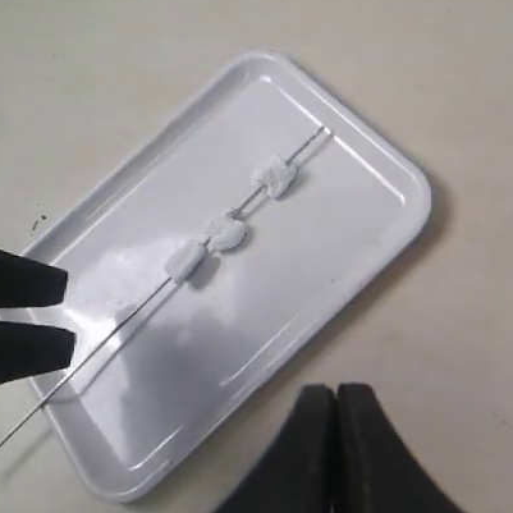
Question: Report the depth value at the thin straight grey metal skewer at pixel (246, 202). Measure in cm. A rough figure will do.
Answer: 39

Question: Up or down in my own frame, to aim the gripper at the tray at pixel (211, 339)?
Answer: down

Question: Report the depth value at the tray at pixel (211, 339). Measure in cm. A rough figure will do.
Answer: 37

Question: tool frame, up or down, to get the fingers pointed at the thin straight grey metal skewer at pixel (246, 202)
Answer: down

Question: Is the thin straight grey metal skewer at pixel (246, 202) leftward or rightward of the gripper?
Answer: left

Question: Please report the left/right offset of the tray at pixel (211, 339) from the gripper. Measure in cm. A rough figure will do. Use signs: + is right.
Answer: -7

